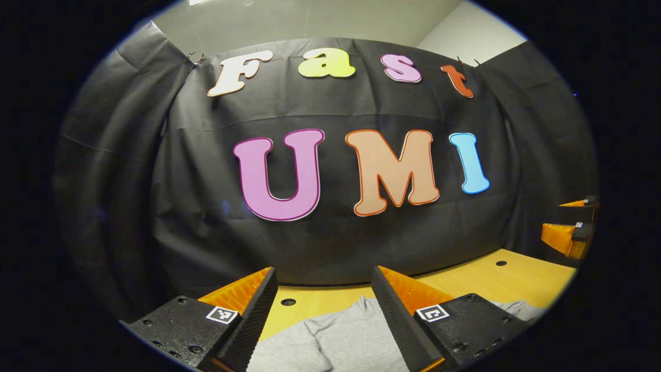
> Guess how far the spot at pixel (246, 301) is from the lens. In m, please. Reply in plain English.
From the viewpoint of this photo, the spot at pixel (246, 301) is 0.081 m away.
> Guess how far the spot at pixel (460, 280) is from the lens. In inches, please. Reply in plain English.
The distance between the lens and the spot at pixel (460, 280) is 18.1 in.
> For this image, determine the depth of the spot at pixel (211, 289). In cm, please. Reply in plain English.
The z-distance from the camera to the spot at pixel (211, 289) is 52.4 cm.
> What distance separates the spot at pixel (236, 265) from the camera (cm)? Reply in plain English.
The spot at pixel (236, 265) has a depth from the camera of 59.4 cm.
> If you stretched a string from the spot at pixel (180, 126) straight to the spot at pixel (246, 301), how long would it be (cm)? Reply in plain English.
The real-world distance between the spot at pixel (180, 126) and the spot at pixel (246, 301) is approximately 87.0 cm.
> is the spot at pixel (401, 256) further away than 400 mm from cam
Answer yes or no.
Yes.
